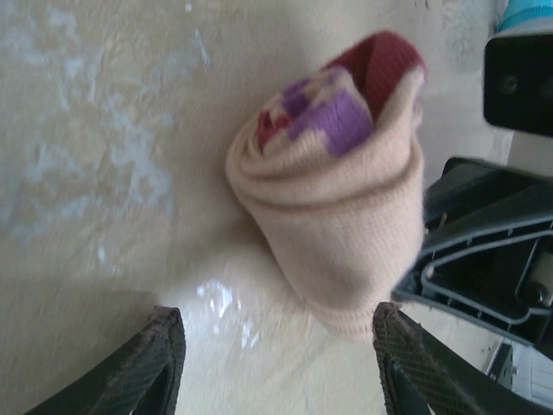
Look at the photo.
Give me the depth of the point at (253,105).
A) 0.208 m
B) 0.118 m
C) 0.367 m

B

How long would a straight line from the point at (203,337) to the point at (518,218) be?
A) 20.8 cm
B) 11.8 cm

B

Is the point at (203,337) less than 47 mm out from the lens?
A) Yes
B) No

B

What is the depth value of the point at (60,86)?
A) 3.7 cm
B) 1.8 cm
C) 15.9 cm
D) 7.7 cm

D

